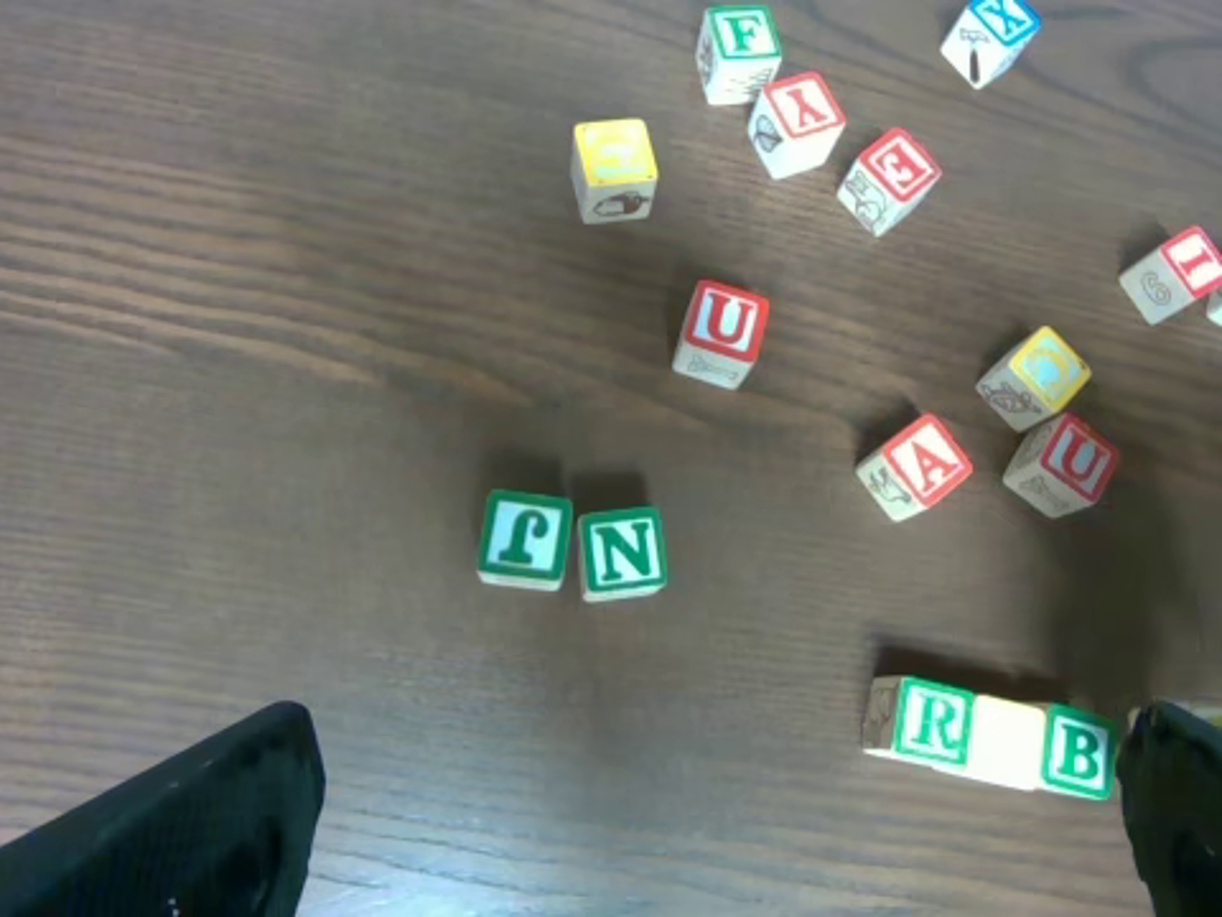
If the red-lettered cube seen at (920,467) and the skewed yellow cube seen at (614,161) traded places in a tray, with the red-lettered cube seen at (920,467) moving to where the skewed yellow cube seen at (614,161) is, which way in the image would the red-lettered cube seen at (920,467) move, right or left?
left
Suppose someone exchanges the positions of the red-lettered cube seen at (920,467) and the skewed yellow cube seen at (614,161); where would the red-lettered cube seen at (920,467) sit relative to the skewed yellow cube seen at (614,161) in the photo, left or right?
left
If the items were listed from top to bottom as they appear in the image, would the red-lettered cube seen at (920,467) come before the skewed yellow cube seen at (614,161)?
no
